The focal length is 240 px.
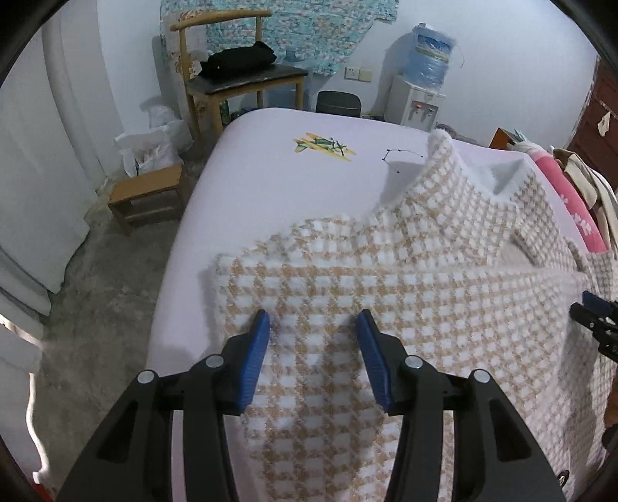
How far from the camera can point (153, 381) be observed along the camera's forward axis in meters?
0.06

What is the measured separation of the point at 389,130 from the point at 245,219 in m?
0.24

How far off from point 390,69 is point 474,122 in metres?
0.71

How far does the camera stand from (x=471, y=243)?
15.7cm

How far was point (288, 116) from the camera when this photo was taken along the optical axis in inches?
10.69

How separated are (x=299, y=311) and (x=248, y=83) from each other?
31.15 inches

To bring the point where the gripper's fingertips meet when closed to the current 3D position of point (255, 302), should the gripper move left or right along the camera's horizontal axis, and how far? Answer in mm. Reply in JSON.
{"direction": "left", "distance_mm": 27}

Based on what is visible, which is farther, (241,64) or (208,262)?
(241,64)

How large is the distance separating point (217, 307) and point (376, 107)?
1.61 m

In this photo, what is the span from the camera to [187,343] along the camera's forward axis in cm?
12.2

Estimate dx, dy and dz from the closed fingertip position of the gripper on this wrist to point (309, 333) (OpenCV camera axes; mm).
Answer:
(1, 1, -18)

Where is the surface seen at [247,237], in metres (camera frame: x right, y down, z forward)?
(-0.044, -0.017, 0.167)

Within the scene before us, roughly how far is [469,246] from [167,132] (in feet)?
3.88

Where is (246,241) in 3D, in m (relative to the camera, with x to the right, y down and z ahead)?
(-0.045, -0.014, 0.165)

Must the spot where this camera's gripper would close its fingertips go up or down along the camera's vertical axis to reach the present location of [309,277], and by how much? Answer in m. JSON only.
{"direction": "up", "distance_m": 0.026}

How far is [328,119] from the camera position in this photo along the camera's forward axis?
277 mm

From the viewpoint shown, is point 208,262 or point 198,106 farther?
point 198,106

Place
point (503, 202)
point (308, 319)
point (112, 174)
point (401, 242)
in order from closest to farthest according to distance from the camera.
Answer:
point (308, 319), point (401, 242), point (503, 202), point (112, 174)

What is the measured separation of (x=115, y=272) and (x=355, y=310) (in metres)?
0.86

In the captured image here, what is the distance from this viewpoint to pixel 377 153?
242 mm

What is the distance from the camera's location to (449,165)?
168 mm

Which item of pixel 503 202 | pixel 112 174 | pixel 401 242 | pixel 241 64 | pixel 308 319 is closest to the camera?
pixel 308 319

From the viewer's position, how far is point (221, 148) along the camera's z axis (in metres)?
0.24

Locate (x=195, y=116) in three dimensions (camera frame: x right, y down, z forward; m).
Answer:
(-0.497, -0.635, 0.816)

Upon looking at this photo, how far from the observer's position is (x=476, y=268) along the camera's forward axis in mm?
140

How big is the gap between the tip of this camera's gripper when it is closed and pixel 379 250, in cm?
6.3
